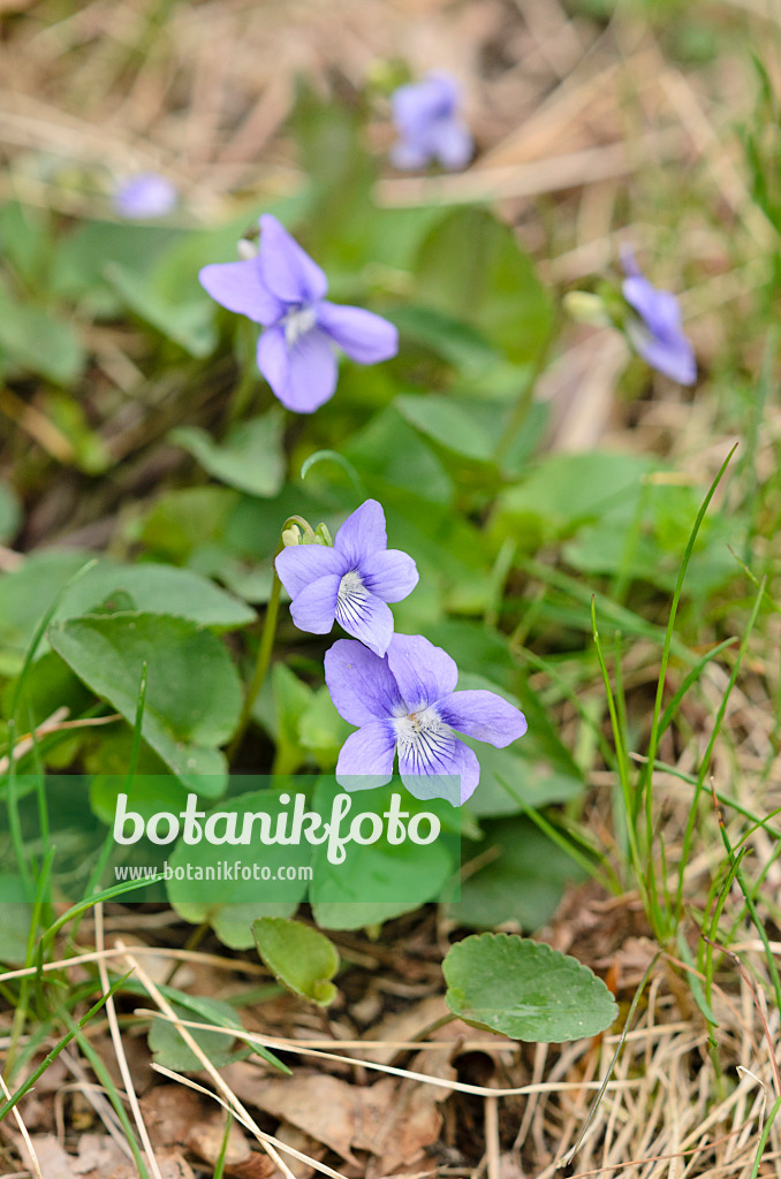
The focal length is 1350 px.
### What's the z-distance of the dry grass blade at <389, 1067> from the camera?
about 16.4 cm

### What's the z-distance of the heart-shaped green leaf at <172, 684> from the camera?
about 18.1 cm

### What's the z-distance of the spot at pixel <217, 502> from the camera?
about 21.6 cm

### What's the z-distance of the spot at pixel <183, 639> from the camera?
about 18.0 cm

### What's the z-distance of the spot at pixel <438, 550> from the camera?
about 21.8 cm

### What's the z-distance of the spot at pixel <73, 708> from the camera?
about 19.0 cm

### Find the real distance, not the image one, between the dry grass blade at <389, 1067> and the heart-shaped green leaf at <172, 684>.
about 5.7 cm

